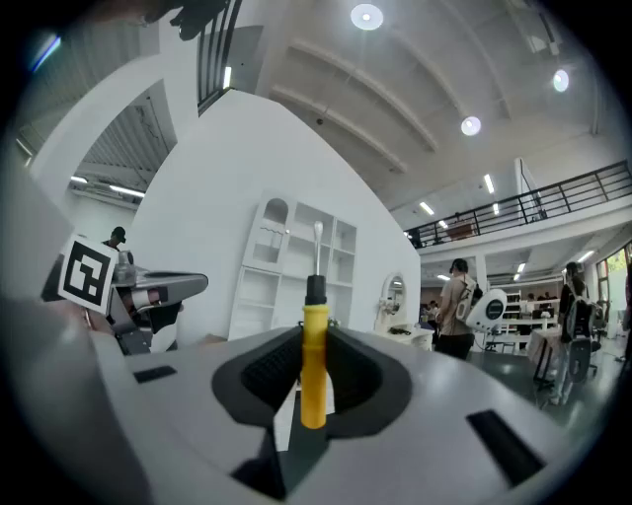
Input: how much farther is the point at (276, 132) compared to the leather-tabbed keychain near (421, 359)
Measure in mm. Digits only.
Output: No leather-tabbed keychain visible
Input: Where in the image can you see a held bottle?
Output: Not visible
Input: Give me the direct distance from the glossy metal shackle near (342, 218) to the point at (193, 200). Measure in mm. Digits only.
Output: Glossy metal shackle not visible
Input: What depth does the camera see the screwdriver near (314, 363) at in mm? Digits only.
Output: 96
